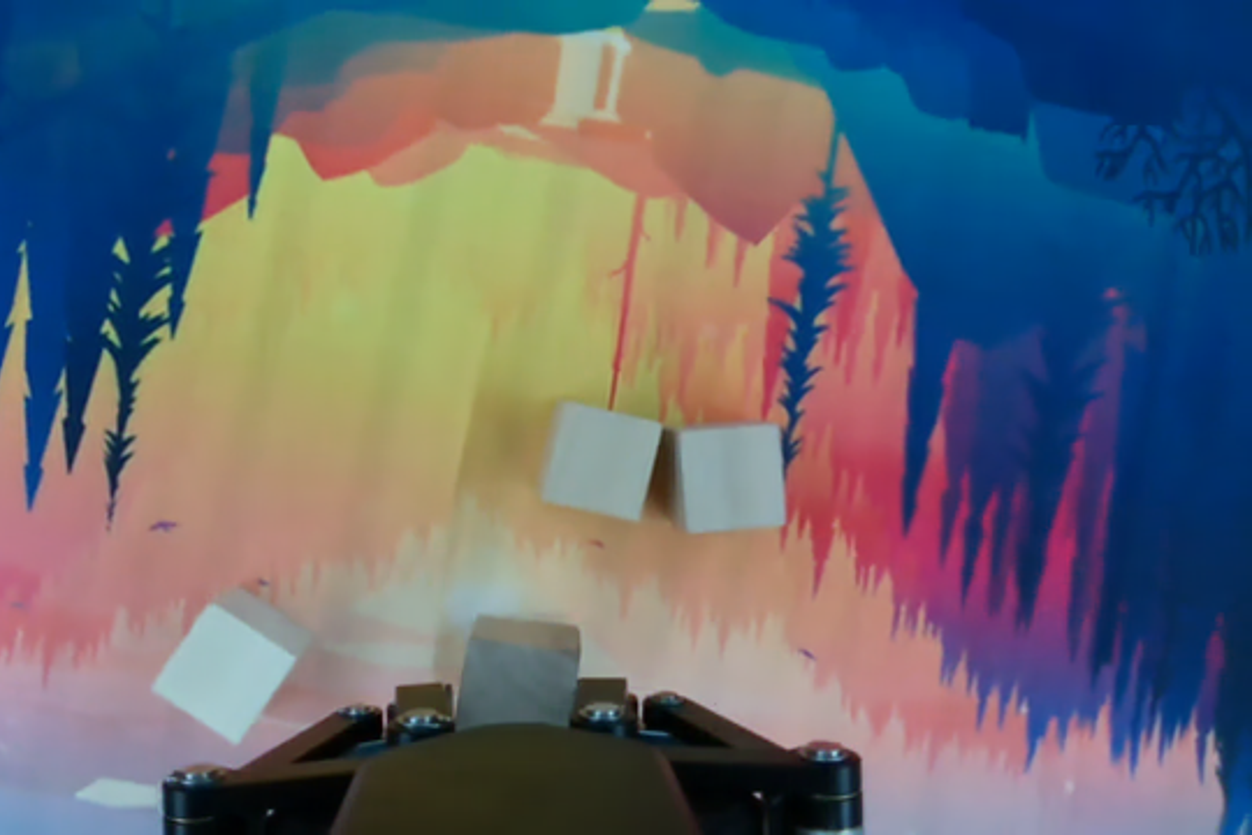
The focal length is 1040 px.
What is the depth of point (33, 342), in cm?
32.4
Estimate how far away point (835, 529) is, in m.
0.340
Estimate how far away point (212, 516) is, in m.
0.329
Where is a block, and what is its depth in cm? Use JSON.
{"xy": [606, 441], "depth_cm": 30.5}
